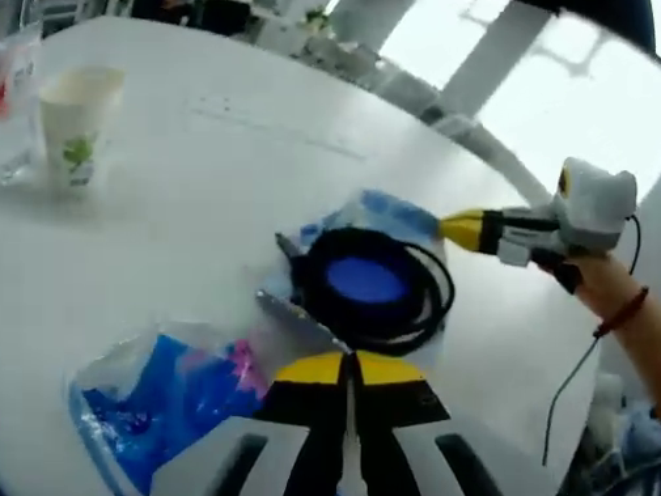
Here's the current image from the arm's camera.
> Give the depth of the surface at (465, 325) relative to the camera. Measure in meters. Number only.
0.27
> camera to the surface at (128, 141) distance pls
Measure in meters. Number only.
0.20
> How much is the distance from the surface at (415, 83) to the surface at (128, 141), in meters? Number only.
2.38
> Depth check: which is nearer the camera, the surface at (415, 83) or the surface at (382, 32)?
surface at (415, 83)
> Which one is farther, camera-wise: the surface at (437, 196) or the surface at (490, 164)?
surface at (490, 164)
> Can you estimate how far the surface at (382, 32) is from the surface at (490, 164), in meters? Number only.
3.14
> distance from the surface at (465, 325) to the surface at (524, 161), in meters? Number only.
2.34
